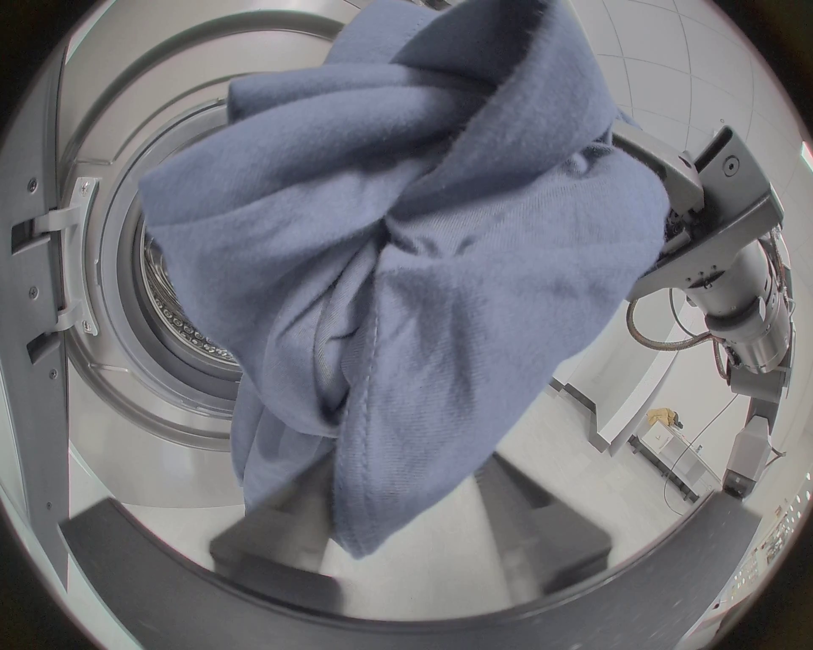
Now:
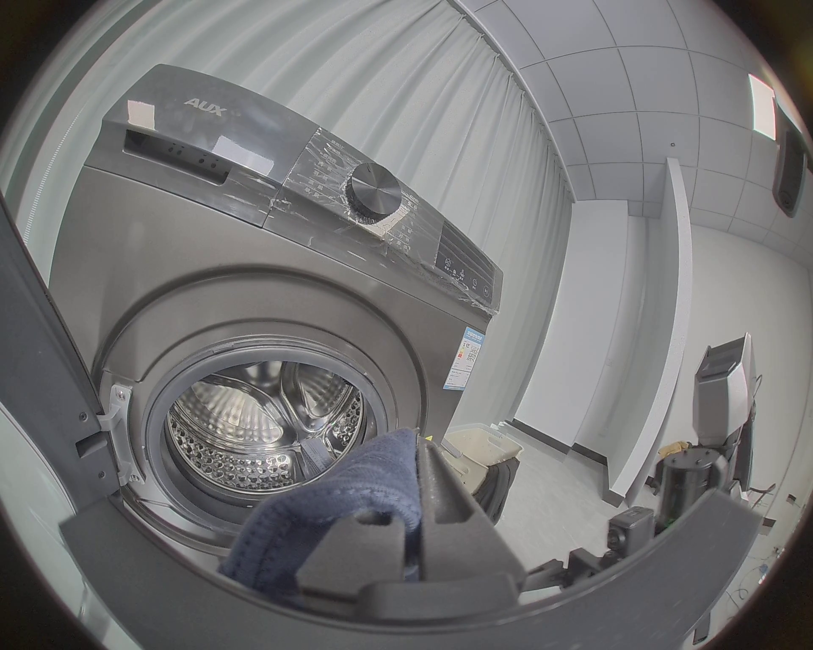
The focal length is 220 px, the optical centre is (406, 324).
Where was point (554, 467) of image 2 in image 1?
[547, 400]
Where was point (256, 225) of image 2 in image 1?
out of view
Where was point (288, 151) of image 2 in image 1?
out of view
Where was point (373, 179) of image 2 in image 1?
out of view
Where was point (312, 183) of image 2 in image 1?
out of view
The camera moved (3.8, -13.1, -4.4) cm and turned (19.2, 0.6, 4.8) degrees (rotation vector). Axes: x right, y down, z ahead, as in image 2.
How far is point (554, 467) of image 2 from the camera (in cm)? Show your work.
In image 1: (547, 400)
Lens distortion: too large to triangulate
Estimated depth ≈ 137.4 cm
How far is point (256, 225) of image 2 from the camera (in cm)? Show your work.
In image 1: out of view, so can't triangulate
Estimated depth ≈ 15.5 cm
